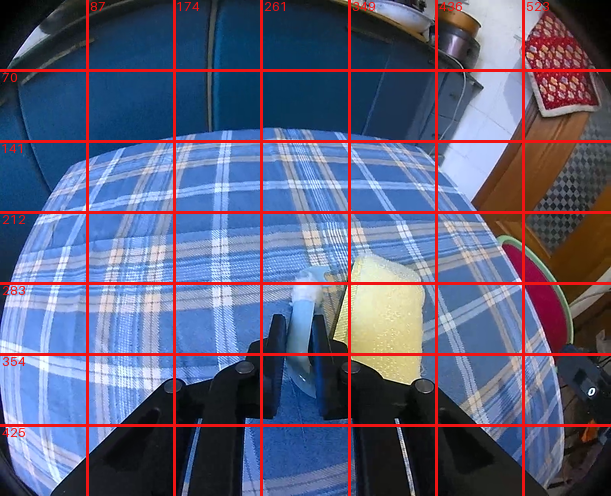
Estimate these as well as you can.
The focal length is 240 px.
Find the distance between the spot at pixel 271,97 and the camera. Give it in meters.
About 0.413 m from the camera.
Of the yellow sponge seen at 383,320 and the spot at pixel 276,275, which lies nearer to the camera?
The yellow sponge seen at 383,320, I think.
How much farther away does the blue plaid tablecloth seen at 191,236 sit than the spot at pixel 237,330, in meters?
The blue plaid tablecloth seen at 191,236 is farther by 0.032 m.
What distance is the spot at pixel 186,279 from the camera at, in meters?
It's 0.139 m away.
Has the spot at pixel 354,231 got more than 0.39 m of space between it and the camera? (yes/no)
No.
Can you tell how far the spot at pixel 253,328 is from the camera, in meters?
Around 0.128 m.
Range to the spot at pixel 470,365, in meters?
Depth: 0.127 m.
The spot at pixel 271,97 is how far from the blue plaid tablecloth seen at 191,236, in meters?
Around 0.420 m, point to point.
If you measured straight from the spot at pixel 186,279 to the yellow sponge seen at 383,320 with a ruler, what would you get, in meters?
I'd say 0.120 m.
